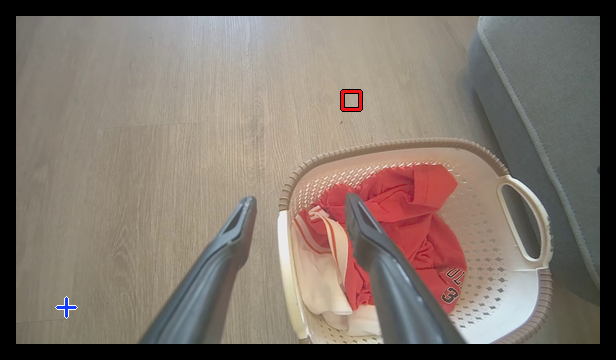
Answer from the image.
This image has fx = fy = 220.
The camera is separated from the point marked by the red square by 18.9 inches.
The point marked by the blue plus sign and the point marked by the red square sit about 23.5 inches from each other.
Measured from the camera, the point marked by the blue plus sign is 11.9 inches away.
